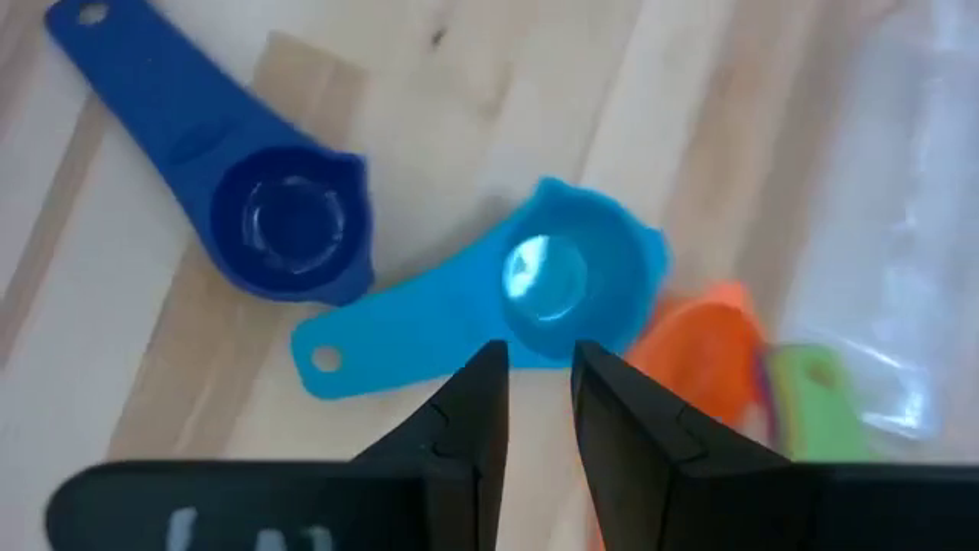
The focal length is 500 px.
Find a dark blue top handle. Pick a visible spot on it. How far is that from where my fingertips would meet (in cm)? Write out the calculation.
Where the fingertips would meet: pixel (541, 361), depth: about 10.9 cm
Dark blue top handle: pixel (269, 192), depth: about 17.6 cm
Forward = object depth - fingertip depth = 17.6 - 10.9 = 6.7 cm
Right of the fingertips: about -9.0 cm
Down from the fingertips: about -4.9 cm
Distance = sqrt(forward^2 + right^2 + down^2) = sqrt(6.7^2 + (-9.0)^2 + (-4.9)^2) = 12.2 cm
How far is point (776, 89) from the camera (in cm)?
24.4
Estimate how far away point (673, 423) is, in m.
0.07
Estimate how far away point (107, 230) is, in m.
0.17
